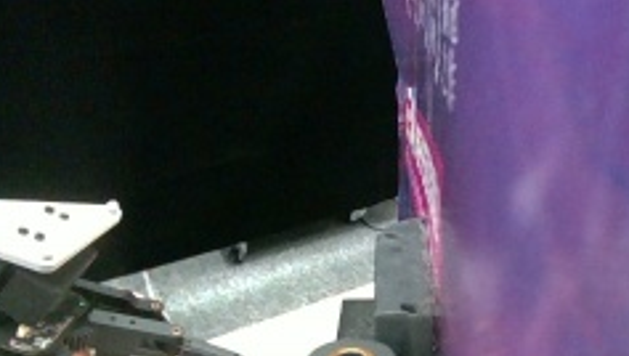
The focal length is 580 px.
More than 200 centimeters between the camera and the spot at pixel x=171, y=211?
no
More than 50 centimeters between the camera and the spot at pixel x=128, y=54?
yes
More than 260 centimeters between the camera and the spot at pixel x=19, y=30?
no
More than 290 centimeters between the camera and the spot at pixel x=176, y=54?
no
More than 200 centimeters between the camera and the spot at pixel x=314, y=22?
no
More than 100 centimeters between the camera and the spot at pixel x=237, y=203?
yes
